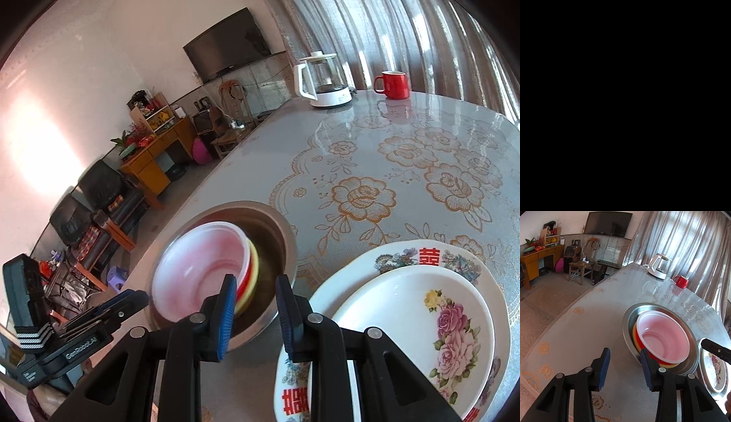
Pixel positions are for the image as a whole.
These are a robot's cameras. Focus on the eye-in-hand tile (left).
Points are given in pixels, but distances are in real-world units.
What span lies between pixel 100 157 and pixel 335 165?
10.003 ft

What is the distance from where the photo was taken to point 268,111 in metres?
1.894

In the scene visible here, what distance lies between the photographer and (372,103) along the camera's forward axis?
0.419m

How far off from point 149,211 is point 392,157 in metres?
2.897

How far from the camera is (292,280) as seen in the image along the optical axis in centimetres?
14.3

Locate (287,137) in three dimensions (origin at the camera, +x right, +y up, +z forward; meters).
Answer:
(0.075, 0.212, 0.437)

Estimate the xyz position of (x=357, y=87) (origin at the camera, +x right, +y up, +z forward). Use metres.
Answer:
(0.857, 1.172, 1.205)

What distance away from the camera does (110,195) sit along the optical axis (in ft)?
6.816

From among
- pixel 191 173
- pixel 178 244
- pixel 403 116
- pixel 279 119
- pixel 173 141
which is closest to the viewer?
pixel 178 244

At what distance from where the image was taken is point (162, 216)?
88.84 inches

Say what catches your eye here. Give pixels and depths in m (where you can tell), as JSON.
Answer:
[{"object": "red mug", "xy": [393, 84], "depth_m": 0.368}, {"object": "rose-patterned plate", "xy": [422, 325]}, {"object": "glass kettle", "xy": [322, 81]}, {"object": "steel bowl", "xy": [289, 240], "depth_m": 0.170}]

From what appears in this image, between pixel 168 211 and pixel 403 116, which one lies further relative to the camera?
pixel 168 211

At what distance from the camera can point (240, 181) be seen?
37.7cm

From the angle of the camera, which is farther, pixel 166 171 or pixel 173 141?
pixel 166 171

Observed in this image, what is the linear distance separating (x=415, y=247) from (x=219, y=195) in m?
0.326

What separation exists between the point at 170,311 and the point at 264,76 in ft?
7.170

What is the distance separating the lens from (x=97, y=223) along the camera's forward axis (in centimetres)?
180.8

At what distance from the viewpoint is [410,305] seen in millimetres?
116
